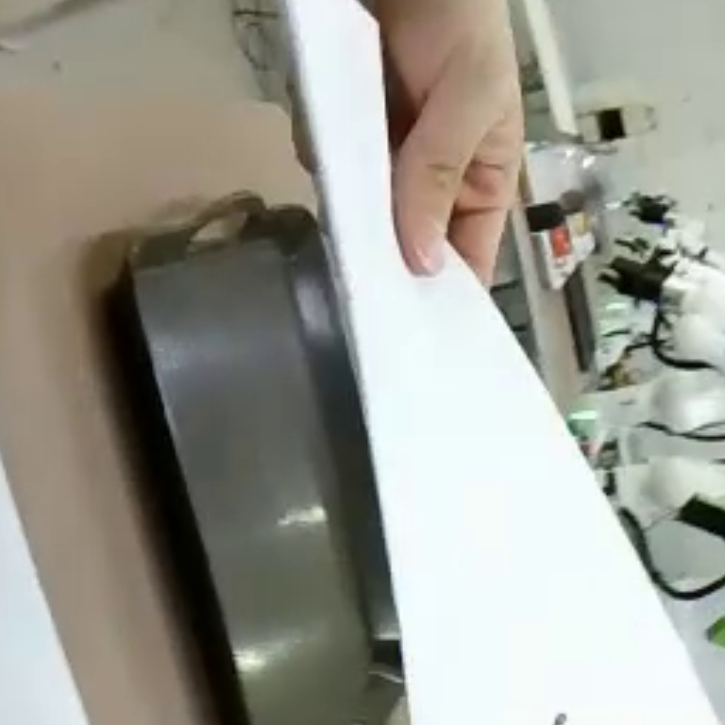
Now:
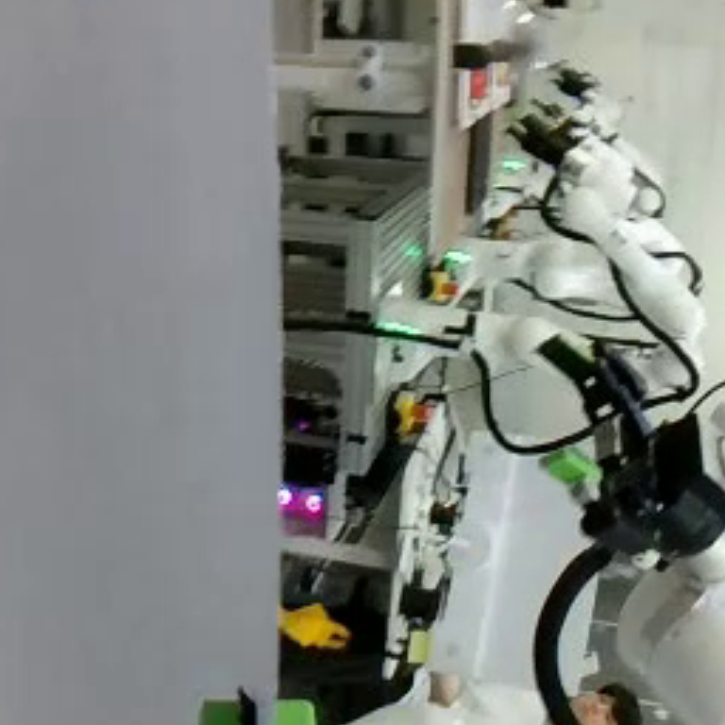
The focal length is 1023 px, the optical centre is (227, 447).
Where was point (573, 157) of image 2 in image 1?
[670, 286]
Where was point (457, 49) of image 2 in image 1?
[529, 213]
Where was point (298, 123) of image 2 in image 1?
hidden
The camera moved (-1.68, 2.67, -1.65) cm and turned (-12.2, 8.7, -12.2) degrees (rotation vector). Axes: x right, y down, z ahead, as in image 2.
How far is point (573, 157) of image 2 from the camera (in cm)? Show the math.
Match in image 1: (670, 286)
Lens distortion: too large to triangulate
Depth ≈ 215.0 cm
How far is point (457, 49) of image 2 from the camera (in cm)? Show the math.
Match in image 1: (529, 213)
Lens distortion: too large to triangulate
Depth ≈ 188.4 cm
